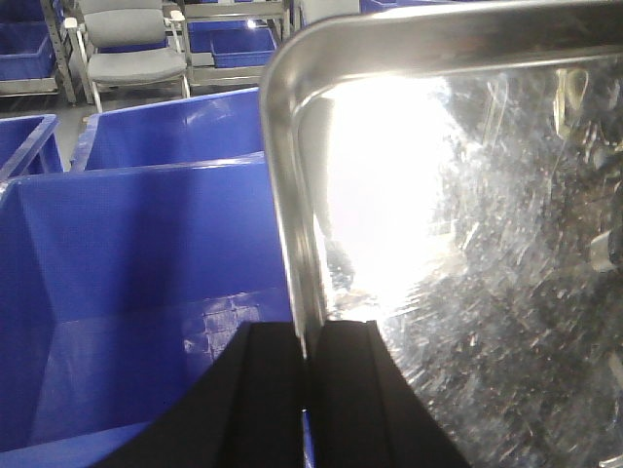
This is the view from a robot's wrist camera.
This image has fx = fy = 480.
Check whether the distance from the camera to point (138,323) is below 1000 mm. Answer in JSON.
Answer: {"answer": true}
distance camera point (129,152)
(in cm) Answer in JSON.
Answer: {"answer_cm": 76.3}
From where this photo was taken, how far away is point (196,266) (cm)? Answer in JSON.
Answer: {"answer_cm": 55.1}
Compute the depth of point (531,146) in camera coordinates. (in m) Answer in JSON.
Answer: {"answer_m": 0.187}
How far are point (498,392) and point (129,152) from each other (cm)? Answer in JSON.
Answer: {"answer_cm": 69.0}
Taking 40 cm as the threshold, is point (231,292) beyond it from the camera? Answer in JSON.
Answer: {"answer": true}
